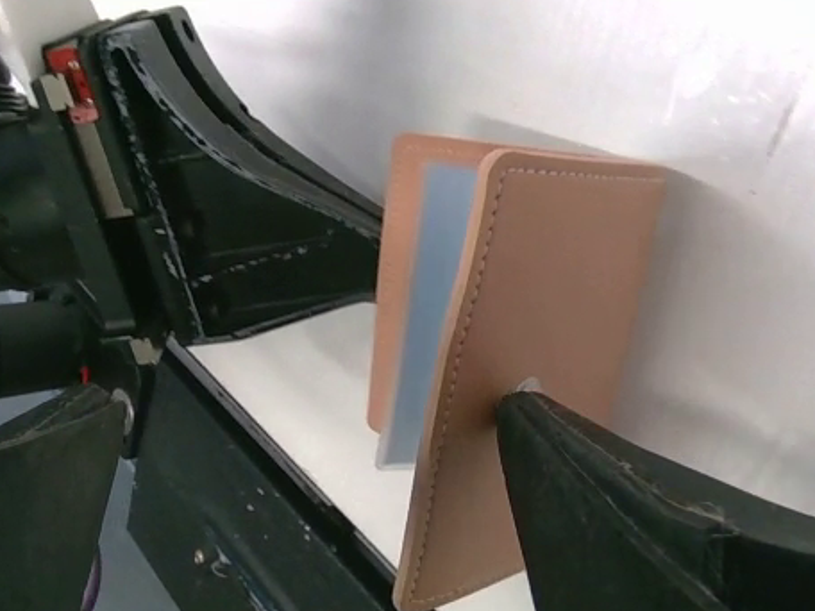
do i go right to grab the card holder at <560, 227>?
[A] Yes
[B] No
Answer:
[A] Yes
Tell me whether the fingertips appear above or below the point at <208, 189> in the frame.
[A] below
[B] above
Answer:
[A] below
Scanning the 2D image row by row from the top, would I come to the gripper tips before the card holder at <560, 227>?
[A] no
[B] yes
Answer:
[A] no
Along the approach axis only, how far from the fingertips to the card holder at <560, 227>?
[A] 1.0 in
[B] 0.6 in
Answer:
[A] 1.0 in
